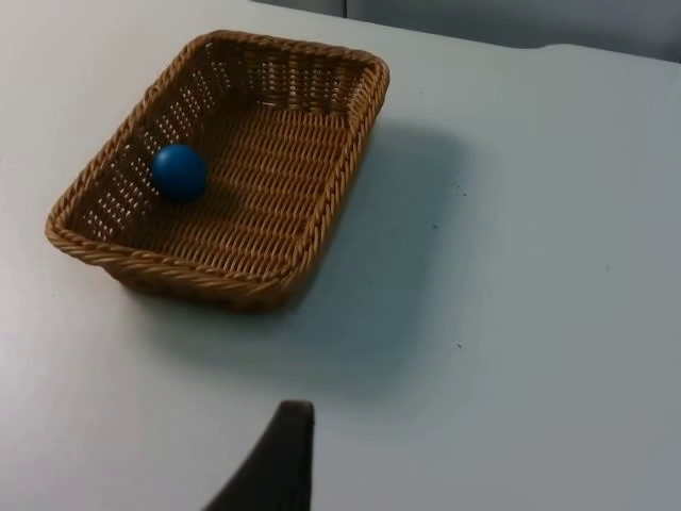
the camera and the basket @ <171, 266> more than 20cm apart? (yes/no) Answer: Yes
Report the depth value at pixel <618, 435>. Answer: 42.2cm
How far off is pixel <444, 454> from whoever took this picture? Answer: 40.9cm
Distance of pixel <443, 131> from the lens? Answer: 63.0cm
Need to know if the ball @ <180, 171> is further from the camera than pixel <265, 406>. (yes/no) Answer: Yes
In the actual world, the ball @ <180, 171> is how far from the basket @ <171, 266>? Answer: 11.9cm
